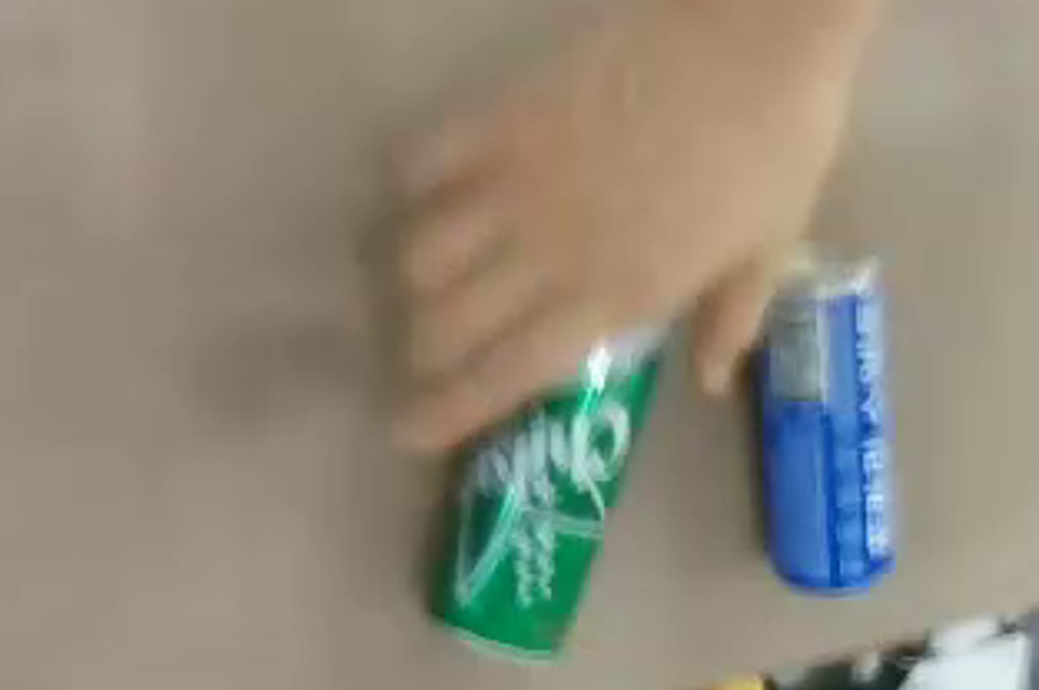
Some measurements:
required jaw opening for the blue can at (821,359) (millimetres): 51
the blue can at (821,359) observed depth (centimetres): 45
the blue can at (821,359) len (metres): 0.14
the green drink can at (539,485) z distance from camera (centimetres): 40
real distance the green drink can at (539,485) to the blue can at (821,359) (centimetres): 13
